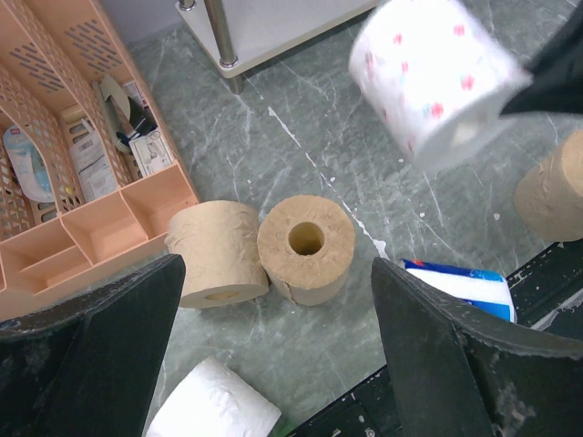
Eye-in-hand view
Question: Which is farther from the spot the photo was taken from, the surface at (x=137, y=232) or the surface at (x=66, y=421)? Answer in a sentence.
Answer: Of the two, the surface at (x=137, y=232) and the surface at (x=66, y=421), the farther is the surface at (x=137, y=232).

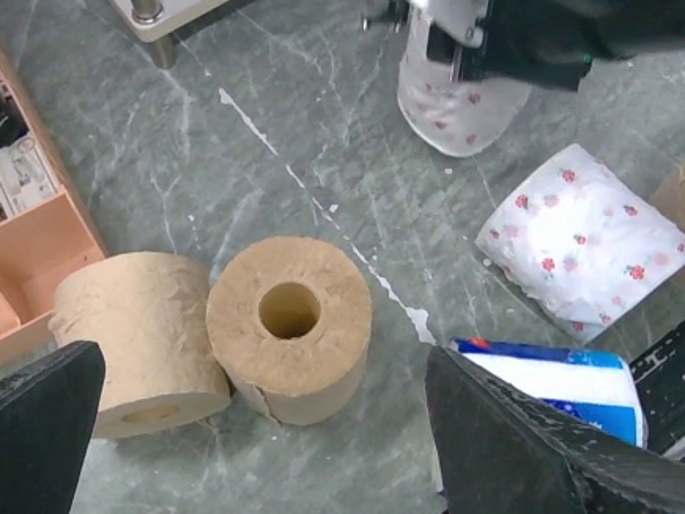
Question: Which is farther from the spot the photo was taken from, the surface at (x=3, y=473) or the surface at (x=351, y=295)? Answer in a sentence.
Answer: Of the two, the surface at (x=3, y=473) and the surface at (x=351, y=295), the farther is the surface at (x=351, y=295).

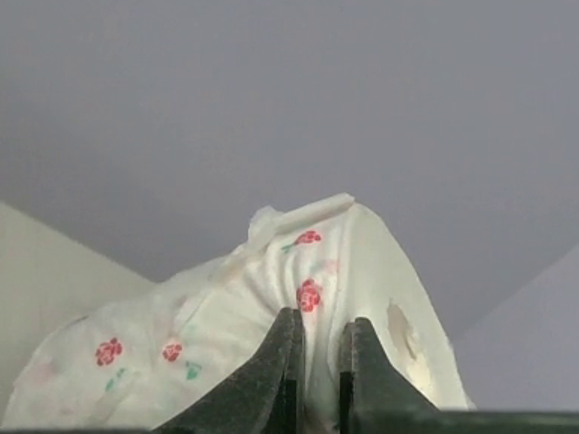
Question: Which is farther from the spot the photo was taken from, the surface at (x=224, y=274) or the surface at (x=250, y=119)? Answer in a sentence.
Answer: Of the two, the surface at (x=224, y=274) and the surface at (x=250, y=119), the farther is the surface at (x=250, y=119).

